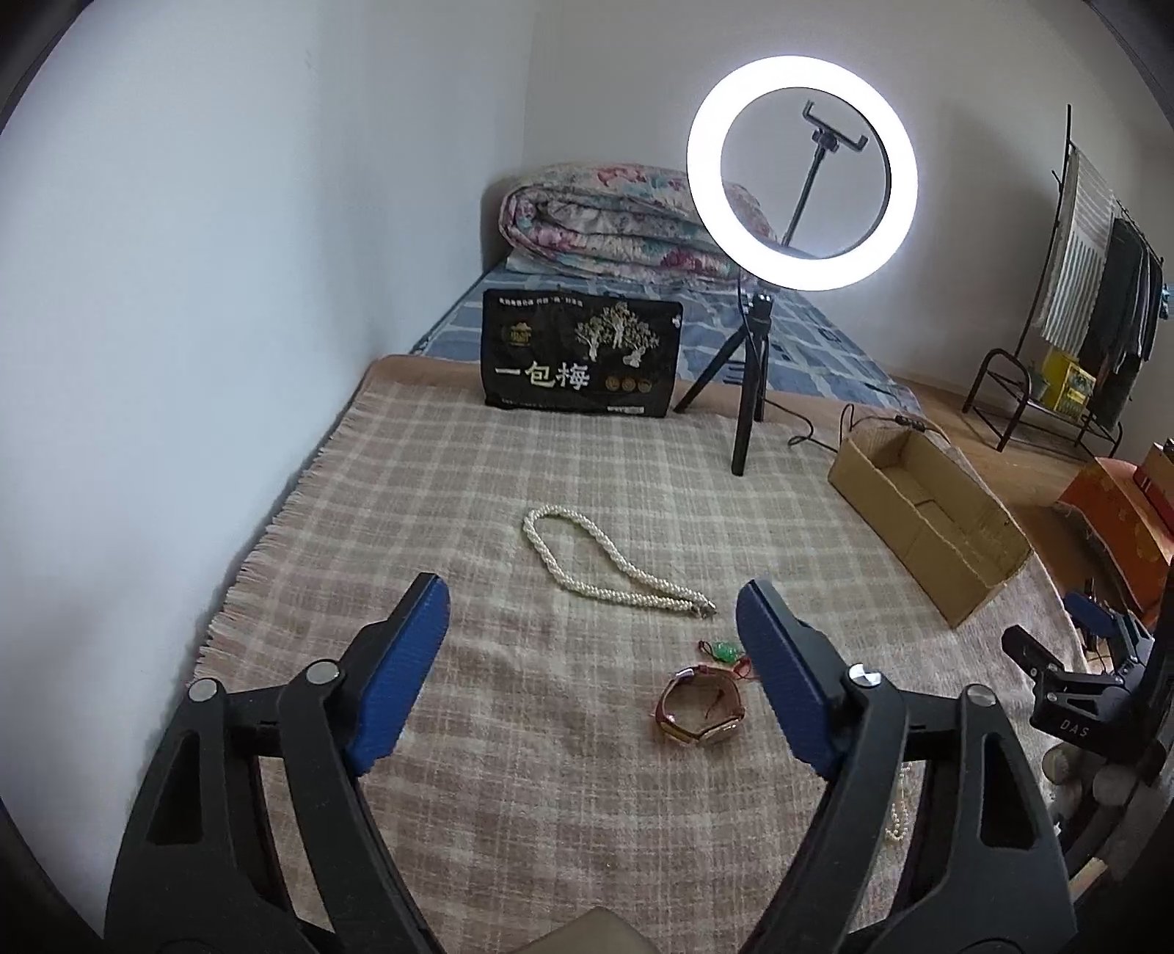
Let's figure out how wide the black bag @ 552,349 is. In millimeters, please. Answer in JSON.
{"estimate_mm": 141}
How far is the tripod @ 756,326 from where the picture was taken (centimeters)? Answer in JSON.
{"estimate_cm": 46.5}
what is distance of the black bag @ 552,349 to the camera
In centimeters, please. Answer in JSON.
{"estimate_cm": 51.8}
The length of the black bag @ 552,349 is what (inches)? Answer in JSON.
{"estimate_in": 9.2}
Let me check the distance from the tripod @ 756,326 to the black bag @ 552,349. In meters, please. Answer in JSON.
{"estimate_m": 0.237}
